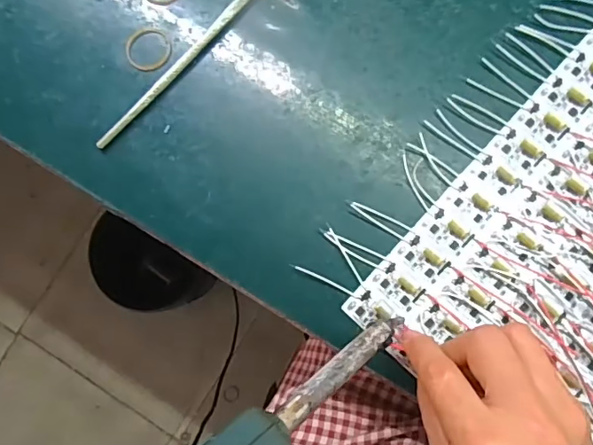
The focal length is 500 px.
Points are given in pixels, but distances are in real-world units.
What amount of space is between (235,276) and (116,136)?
118 millimetres

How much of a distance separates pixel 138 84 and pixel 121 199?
7.7 centimetres

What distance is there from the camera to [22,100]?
0.34 metres

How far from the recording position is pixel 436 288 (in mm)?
299

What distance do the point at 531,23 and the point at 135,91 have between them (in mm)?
257

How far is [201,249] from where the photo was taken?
31.4 centimetres

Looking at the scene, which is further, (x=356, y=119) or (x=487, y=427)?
(x=356, y=119)

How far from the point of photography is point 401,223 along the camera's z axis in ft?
1.00

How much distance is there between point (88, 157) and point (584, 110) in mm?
314

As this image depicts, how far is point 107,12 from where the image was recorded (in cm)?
34.1

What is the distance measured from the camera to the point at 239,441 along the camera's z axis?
0.648 feet

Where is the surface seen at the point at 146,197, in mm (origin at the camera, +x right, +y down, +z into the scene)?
(-95, -16, 322)

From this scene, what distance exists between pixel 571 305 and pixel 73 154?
1.058 feet

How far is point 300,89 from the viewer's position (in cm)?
32.4

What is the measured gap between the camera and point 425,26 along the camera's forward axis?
32.4 centimetres

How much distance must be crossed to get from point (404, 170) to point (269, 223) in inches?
3.54

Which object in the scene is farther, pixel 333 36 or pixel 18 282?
pixel 18 282

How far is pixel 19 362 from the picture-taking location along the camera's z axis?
3.371 ft

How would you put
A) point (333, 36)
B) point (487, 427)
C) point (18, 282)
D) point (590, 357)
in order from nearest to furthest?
1. point (487, 427)
2. point (590, 357)
3. point (333, 36)
4. point (18, 282)

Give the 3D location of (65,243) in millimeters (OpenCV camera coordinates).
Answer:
(-473, 44, 1043)

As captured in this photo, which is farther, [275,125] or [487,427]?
[275,125]

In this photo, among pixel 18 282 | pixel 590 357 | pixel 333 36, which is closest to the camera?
pixel 590 357

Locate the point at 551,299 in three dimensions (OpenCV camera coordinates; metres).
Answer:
(0.150, 0.045, 0.291)
